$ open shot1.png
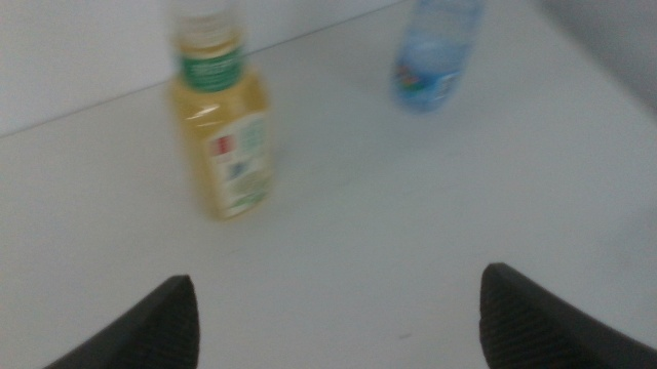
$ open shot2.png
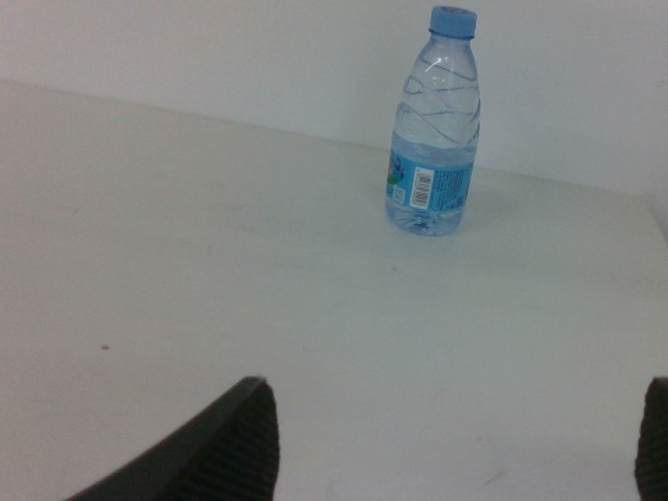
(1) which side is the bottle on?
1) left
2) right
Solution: 2)
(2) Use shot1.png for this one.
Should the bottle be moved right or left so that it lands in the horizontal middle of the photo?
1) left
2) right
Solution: 2)
